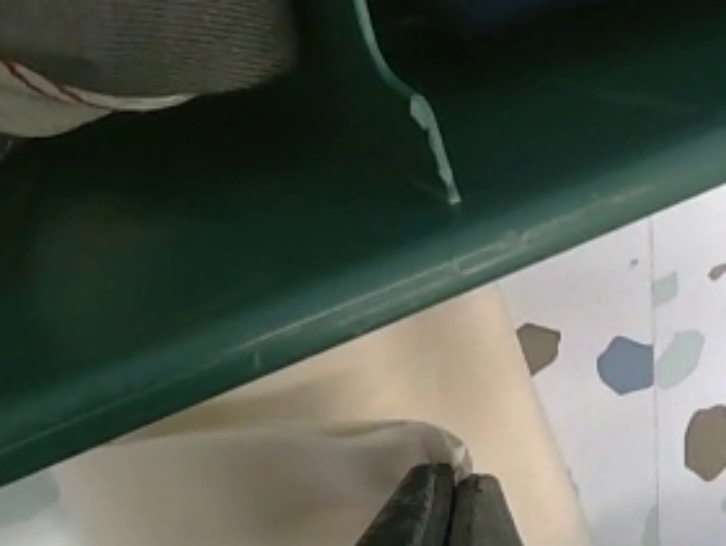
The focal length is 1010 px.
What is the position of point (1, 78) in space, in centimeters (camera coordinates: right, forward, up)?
(-3.3, 10.1, 1.8)

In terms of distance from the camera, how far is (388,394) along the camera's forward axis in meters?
0.18

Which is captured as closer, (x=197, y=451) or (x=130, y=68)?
(x=130, y=68)

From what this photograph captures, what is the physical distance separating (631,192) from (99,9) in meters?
0.05

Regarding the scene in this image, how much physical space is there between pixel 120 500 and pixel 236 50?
99 millimetres

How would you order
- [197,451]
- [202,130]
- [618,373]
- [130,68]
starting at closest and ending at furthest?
[130,68] < [202,130] < [197,451] < [618,373]

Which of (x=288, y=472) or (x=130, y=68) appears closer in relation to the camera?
(x=130, y=68)

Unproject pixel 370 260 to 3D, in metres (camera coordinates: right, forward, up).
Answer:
(0.001, 0.083, 0.001)

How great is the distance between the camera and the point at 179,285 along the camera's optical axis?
0.280 feet

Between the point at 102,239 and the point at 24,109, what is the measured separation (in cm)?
2.0

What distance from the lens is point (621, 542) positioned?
21.2cm

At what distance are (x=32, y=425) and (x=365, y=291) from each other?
0.03 metres

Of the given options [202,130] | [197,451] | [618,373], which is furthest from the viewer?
[618,373]

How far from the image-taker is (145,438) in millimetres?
168

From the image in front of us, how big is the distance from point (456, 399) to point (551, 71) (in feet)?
0.28

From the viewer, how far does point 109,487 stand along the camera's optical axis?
0.551 ft

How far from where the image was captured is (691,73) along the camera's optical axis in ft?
0.34

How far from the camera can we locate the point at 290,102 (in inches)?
4.30

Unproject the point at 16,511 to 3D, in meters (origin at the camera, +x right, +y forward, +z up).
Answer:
(-0.053, 0.164, -0.037)

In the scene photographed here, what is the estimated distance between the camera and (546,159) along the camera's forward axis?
9.2cm

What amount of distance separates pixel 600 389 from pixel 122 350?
0.455 ft

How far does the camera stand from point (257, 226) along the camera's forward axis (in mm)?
93

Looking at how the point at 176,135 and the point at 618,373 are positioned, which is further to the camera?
the point at 618,373
